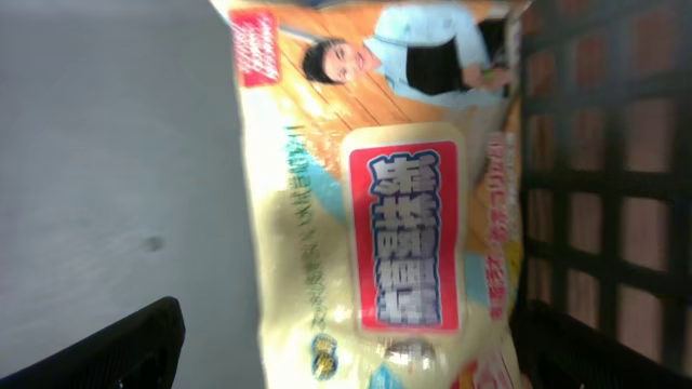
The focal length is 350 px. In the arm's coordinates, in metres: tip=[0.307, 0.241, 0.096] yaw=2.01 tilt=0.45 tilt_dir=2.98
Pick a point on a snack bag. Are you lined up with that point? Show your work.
Snack bag: pixel (349, 295)
Going straight down, the gripper lands at: (314, 268)
Error right in the picture ~ 0.014 m
Error up in the picture ~ -0.011 m
Picture right, in the arm's axes = (cos(yaw), sin(yaw)) = (cos(2.01), sin(2.01)) = (-0.425, 0.905)
Picture up, in the arm's axes = (-sin(yaw), cos(yaw)) = (-0.905, -0.425)
Move = error right * picture right + error up * picture up = 0.014 * (-0.425, 0.905) + (-0.011) * (-0.905, -0.425) = (0.004, 0.017) m
Target = tip + move = (0.307, 0.241) + (0.004, 0.017) = (0.311, 0.258) m
Distance to move = sqrt(0.004**2 + 0.017**2) = 0.017 m
Lined up (within 0.02 m)? 0.017 < 0.02, so yes
